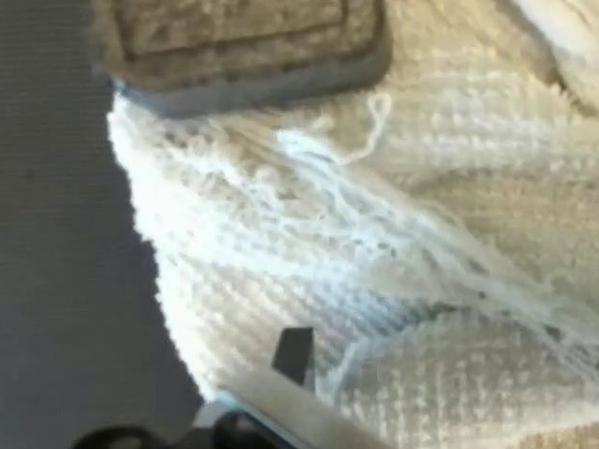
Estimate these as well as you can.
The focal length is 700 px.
From where the picture was taken, the spot at x=128, y=48 is about 14.4 cm away.
The distance from the camera to the spot at x=44, y=199 is 19.5 cm.
Going straight from the spot at x=375, y=318 to the spot at x=151, y=271 covers 7.3 cm.
Ranking the spot at x=115, y=34 and the spot at x=74, y=42 by depth, the farther comes out as the spot at x=74, y=42.
Relative to the camera, the spot at x=151, y=271 sits at a depth of 19.7 cm.
